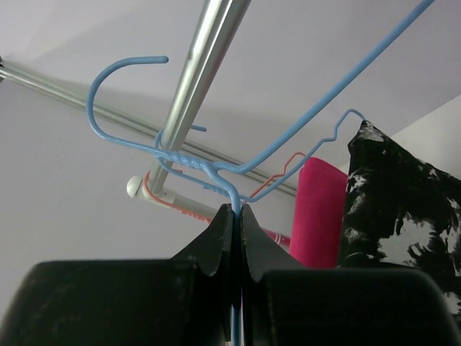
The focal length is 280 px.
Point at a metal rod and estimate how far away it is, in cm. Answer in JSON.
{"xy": [221, 16], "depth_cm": 13.1}
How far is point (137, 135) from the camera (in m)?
0.813
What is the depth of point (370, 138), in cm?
34.0
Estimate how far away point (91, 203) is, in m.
0.701
